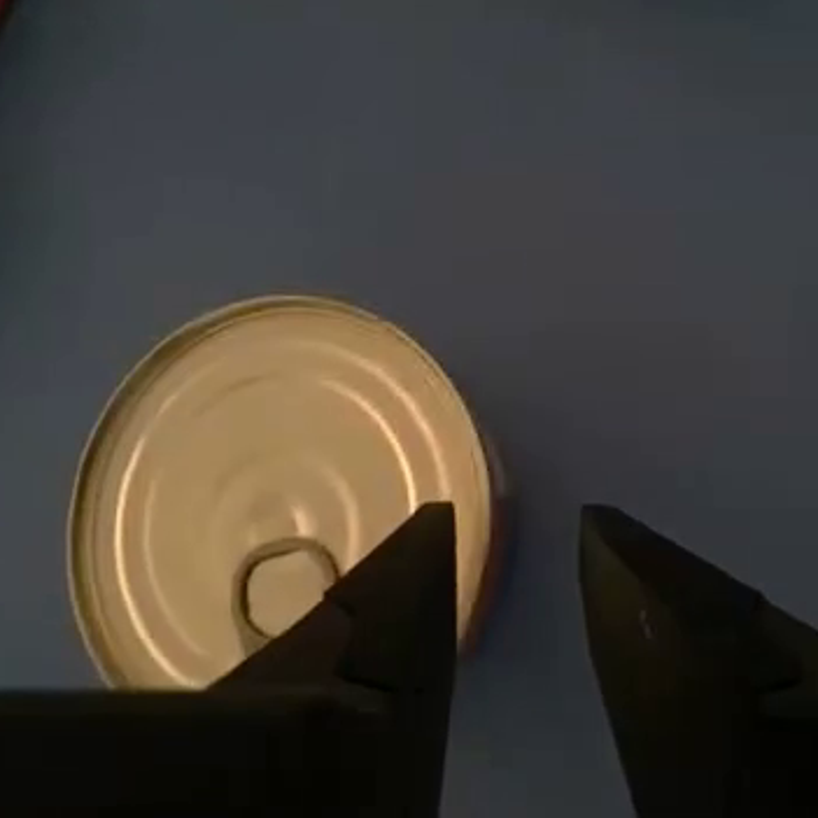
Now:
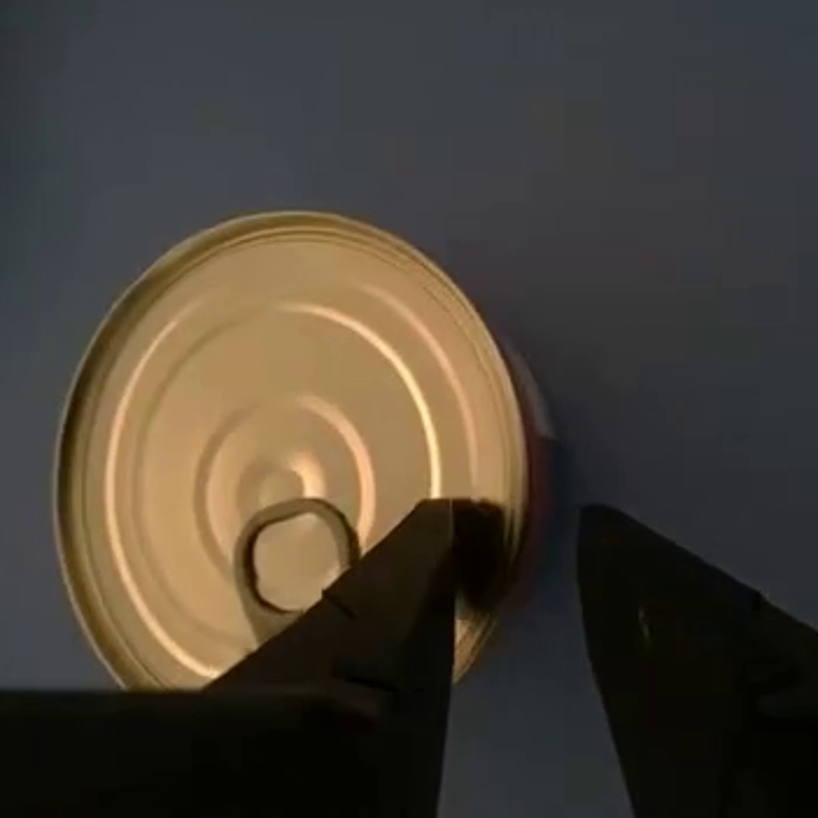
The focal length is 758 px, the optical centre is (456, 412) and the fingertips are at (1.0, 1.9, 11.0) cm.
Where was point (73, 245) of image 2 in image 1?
[81, 301]
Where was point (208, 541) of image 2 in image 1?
[216, 571]
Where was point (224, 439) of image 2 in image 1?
[235, 484]
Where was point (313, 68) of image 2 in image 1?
[317, 168]
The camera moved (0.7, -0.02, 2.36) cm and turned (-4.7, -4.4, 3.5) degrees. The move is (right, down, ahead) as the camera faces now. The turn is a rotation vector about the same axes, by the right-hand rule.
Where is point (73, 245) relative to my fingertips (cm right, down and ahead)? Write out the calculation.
Match in image 1: (81, 301)
Lens distortion: small
Without the rotation = (81, 301) rotated by (4.7, 4.4, -3.5) degrees = (139, 263)
Parallax in x = 139 − 73 = 66 px
Pixels from centre = 139 − 456 = -317 px
Depth = (focal length × move right − pixels from centre × move ahead) ÷ parallax = (758 × 0.7 − (-317) × 2.36) ÷ 66 = (530.6 − (-748.12)) ÷ 66 = 1278.72 ÷ 66 = 19.4 cm
Right of the camera = (x − centre x) × depth ÷ focal length = (73 − 456) × 19.4 ÷ 758 = -9.8 cm
Down from the camera = (y − centre y) × depth ÷ focal length = (245 − 412) × 19.4 ÷ 758 = -4.3 cm
From the fingertips = (right, down, depth) − fingertips = (-9.8, -4.3, 19.4) − (1.0, 1.9, 11.0) = (-10.8, -6.2, 8.4) cm
Would closing now pinch that exact spot? no
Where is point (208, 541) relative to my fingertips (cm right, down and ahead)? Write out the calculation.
Match in image 1: (216, 571)
Lens distortion: small
Without the rotation = (216, 571) rotated by (4.7, 4.4, -3.5) degrees = (289, 517)
Parallax in x = 289 − 208 = 81 px
Pixels from centre = 289 − 456 = -167 px
Depth = (focal length × move right − pixels from centre × move ahead) ÷ parallax = (758 × 0.7 − (-167) × 2.36) ÷ 81 = (530.6 − (-394.12)) ÷ 81 = 924.72 ÷ 81 = 11.4 cm
Right of the camera = (x − centre x) × depth ÷ focal length = (208 − 456) × 11.4 ÷ 758 = -3.7 cm
Down from the camera = (y − centre y) × depth ÷ focal length = (541 − 412) × 11.4 ÷ 758 = 1.9 cm
From the fingertips = (right, down, depth) − fingertips = (-3.7, 1.9, 11.4) − (1.0, 1.9, 11.0) = (-4.7, 0.0, 0.4) cm
Would closing now pinch that exact spot? maybe
